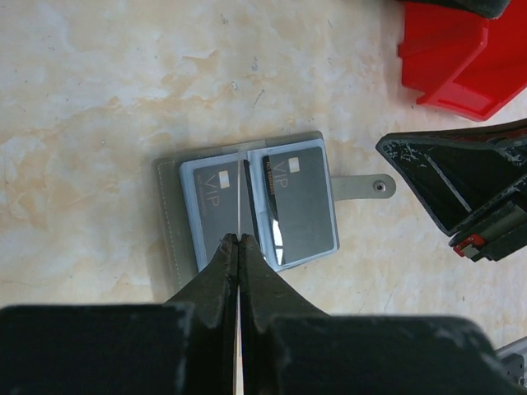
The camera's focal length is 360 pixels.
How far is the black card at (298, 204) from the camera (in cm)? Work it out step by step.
Real size ≈ 8.5 cm
Edge pixels: (292, 151), (304, 258)
Size in the image = √((304 - 292)² + (258 - 151)²) = 108 px
Distance = focal length · real size / size in the image = 360 · 8.5 / 108 = 28.3 cm
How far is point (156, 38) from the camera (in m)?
0.23
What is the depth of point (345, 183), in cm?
31.3
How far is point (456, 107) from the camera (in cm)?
35.2
